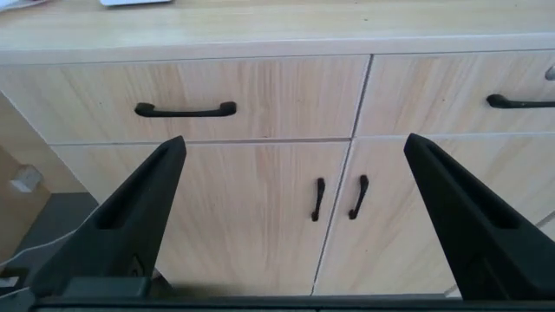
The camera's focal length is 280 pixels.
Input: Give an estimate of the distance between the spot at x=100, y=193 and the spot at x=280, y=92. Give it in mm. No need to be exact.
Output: 399
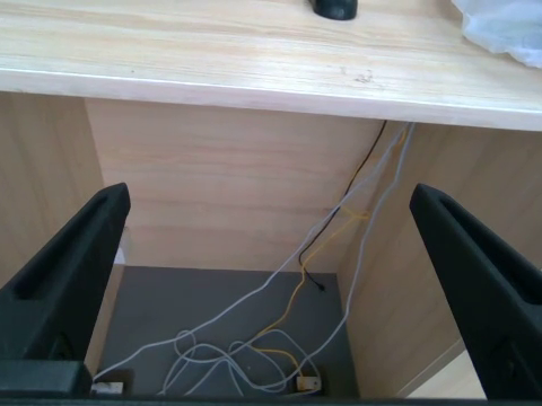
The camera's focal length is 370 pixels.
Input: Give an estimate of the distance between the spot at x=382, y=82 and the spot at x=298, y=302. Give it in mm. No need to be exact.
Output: 969
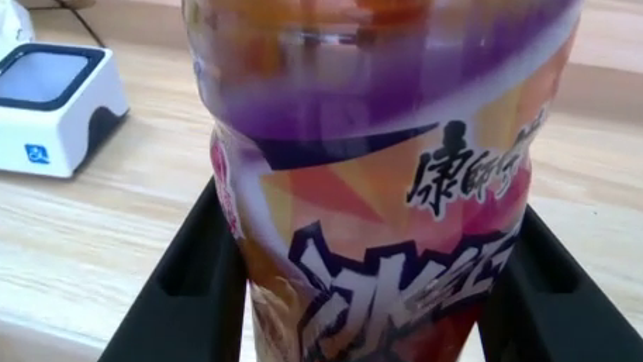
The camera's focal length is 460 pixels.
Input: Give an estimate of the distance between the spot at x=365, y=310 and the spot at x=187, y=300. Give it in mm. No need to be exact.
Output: 31
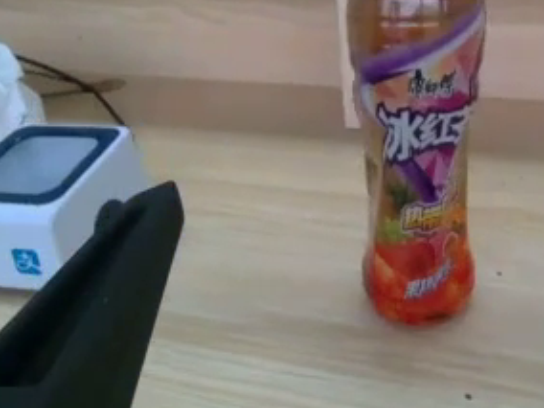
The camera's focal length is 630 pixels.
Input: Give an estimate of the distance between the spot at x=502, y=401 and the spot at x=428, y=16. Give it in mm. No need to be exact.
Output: 173
